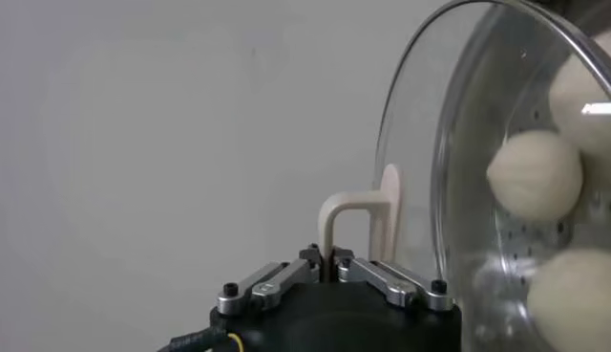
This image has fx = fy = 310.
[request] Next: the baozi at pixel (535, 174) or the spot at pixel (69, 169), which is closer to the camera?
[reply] the baozi at pixel (535, 174)
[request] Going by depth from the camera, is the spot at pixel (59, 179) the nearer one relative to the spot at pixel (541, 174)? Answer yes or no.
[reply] no
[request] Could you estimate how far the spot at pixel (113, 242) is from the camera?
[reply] 22.2in
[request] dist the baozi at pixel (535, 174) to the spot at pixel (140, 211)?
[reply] 22.2in
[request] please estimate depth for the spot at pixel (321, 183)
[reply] 20.2in
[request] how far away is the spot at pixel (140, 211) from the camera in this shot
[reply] 21.6in
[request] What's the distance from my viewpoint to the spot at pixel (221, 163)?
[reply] 20.4in
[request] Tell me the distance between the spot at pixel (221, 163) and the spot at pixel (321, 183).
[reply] 6.7in
